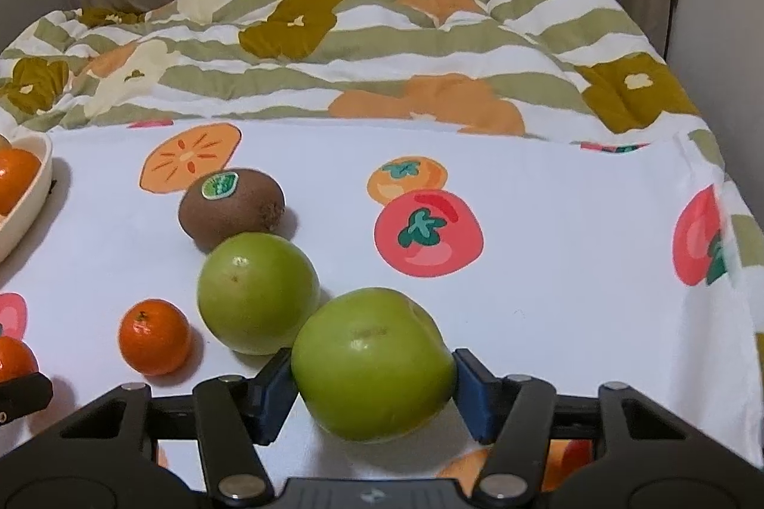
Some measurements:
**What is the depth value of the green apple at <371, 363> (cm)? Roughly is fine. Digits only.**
11

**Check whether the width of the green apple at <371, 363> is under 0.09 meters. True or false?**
True

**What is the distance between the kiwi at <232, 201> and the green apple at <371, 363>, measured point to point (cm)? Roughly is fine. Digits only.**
14

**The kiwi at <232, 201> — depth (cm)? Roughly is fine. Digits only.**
22

